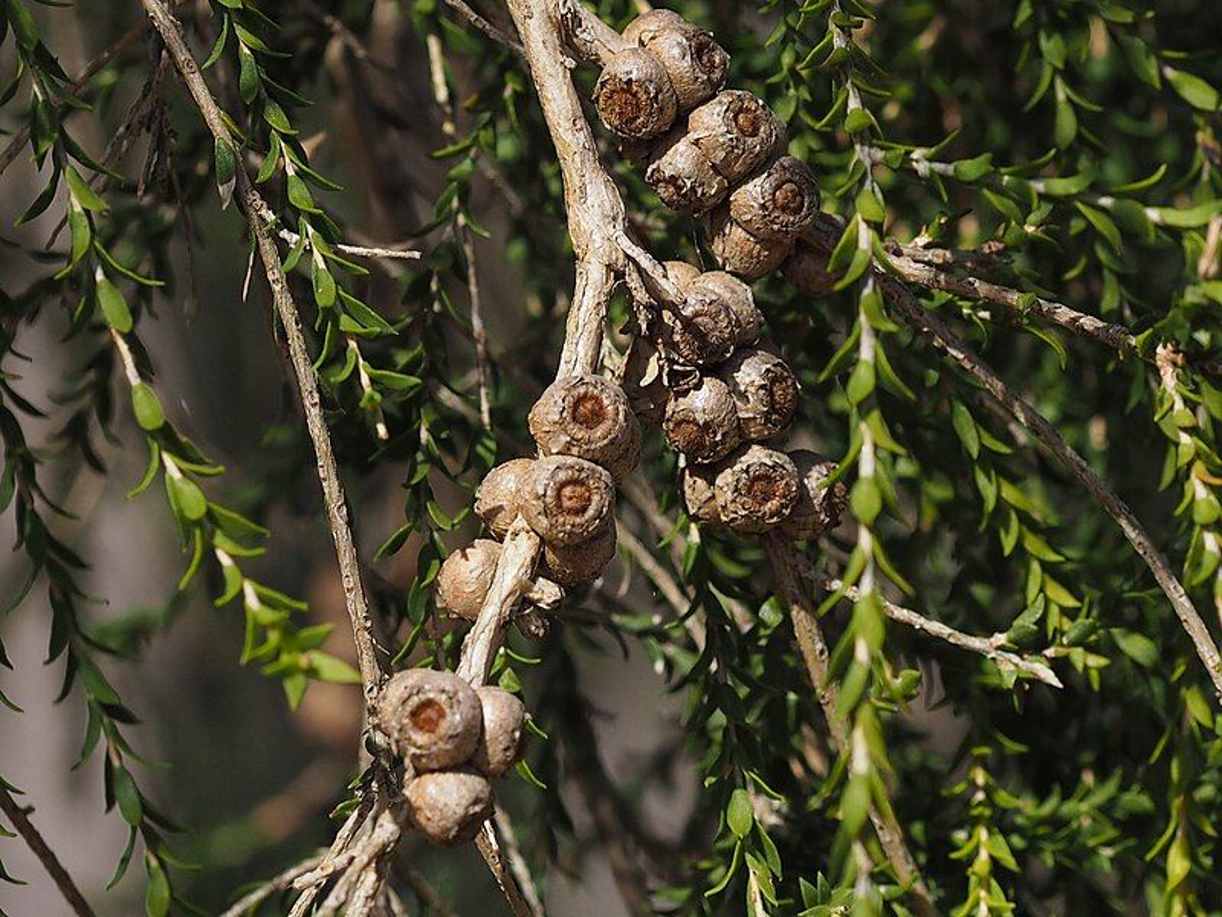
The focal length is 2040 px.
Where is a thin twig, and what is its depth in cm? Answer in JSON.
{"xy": [462, 233], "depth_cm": 15.2}
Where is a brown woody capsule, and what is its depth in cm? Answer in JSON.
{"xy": [587, 424], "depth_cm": 11.7}
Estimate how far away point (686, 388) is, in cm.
12.5
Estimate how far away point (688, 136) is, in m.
0.13
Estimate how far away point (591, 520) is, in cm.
11.6
